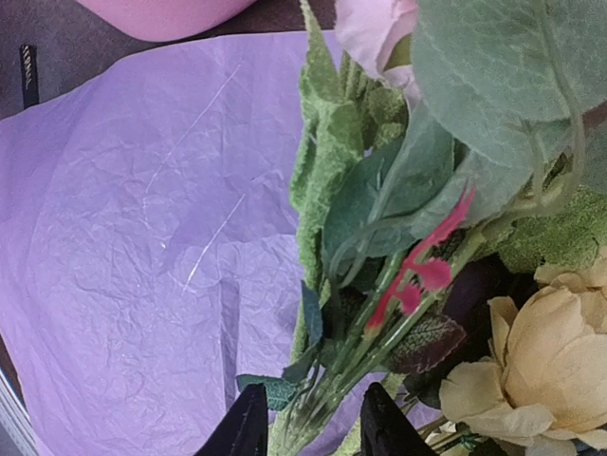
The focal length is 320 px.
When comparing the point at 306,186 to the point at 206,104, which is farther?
the point at 206,104

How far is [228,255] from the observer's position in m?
0.148

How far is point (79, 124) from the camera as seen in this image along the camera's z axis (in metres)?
0.159

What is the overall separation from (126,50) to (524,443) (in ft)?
0.864

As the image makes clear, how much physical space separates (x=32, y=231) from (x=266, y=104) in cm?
18.0

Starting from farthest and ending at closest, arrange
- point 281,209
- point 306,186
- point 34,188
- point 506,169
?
1. point 34,188
2. point 281,209
3. point 306,186
4. point 506,169

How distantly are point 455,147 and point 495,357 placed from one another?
0.223 ft

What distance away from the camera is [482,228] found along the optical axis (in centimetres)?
6.7

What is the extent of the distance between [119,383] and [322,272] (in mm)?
171

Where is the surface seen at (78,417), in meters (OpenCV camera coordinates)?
(-0.189, 0.157, 0.184)

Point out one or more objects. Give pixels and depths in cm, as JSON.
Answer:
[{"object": "pale yellow rose", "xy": [526, 380], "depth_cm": 6.5}]

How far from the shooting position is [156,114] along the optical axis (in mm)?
150

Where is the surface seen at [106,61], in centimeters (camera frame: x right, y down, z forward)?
(-13.2, -10.8, 16.3)

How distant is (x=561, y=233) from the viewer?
8.8 cm

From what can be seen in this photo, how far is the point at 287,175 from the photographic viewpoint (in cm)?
14.0

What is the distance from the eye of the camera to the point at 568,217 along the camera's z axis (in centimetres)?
8.7

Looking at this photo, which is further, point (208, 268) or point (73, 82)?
point (73, 82)

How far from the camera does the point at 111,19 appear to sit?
12.3cm
